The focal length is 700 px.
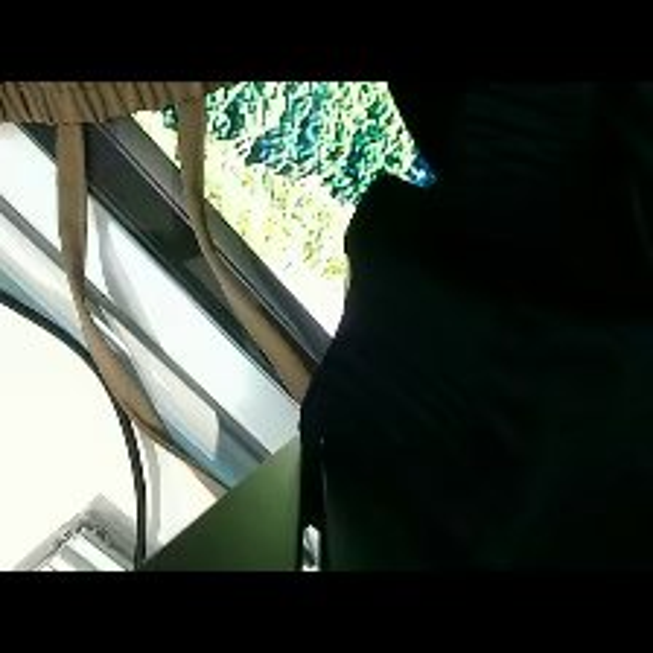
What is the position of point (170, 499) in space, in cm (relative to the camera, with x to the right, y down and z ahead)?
(-6.1, 7.4, 31.8)

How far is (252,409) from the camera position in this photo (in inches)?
12.29

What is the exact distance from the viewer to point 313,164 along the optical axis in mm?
287

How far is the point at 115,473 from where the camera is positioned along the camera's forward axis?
1.023ft

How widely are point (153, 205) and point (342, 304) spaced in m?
0.090

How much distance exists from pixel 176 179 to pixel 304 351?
90 millimetres

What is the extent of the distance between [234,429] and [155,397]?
38mm

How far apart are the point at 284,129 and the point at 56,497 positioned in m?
0.188

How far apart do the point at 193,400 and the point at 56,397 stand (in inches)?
2.29

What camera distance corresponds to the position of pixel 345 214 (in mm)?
294

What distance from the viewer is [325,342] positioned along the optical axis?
0.308 meters

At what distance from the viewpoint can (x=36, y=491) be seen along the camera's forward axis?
30.9 centimetres

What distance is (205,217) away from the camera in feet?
0.925

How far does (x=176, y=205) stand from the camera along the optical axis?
0.933ft

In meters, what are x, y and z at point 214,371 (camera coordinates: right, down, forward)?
(-0.039, 0.015, 0.306)

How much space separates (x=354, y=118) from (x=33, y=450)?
7.74 inches

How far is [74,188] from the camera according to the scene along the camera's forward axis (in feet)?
0.876

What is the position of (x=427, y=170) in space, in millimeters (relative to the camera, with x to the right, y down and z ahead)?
(51, -70, 292)
